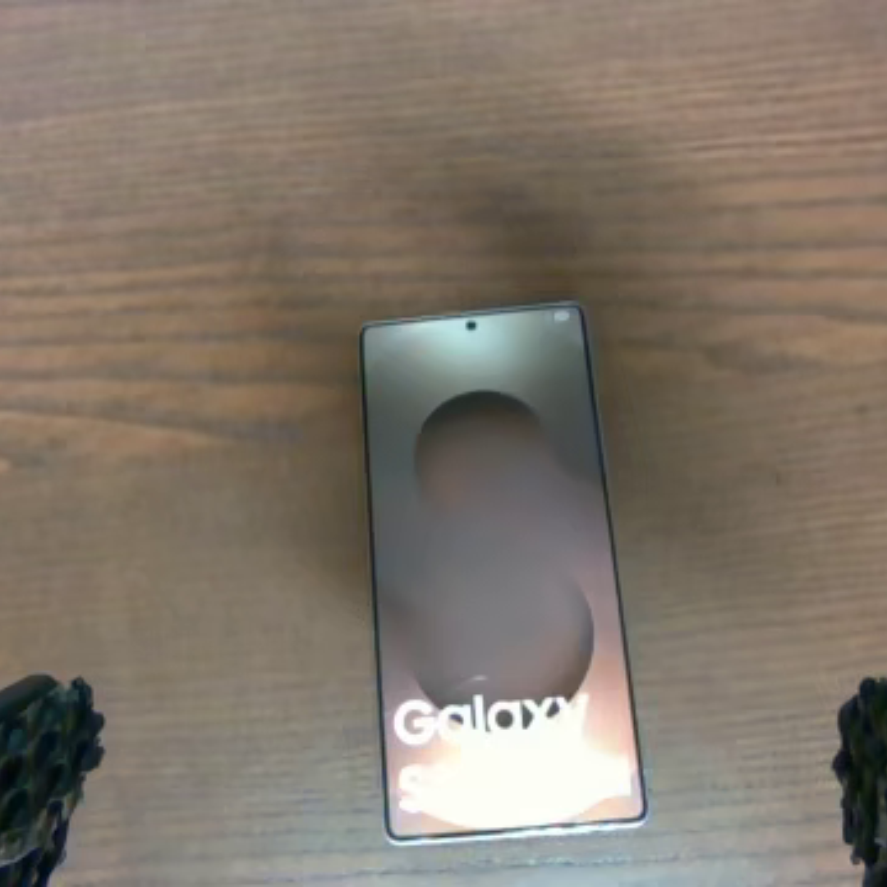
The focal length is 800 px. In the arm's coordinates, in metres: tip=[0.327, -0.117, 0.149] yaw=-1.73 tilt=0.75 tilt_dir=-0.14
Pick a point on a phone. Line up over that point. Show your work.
Phone: at (506, 705)
Spot straight below the gripper: (470, 705)
Offset right in the picture: about 0.011 m
Offset up in the picture: about 0.000 m
Picture right, in the arm's axes = (cos(yaw), sin(yaw)) = (cos(-1.73), sin(-1.73)) = (-0.159, -0.987)
Picture up, in the arm's axes = (-sin(yaw), cos(yaw)) = (0.987, -0.159)
Move = offset right * picture right + offset up * picture up = 0.011 * (-0.159, -0.987) + 0.000 * (0.987, -0.159) = (-0.002, -0.011) m
Target = tip + move = (0.327, -0.117) + (-0.002, -0.011) = (0.325, -0.128) m
Length of the move = sqrt((-0.002)^2 + (-0.011)^2) = 0.011 m
Lined up before the move (within 0.02 m)? 0.011 < 0.02, so yes
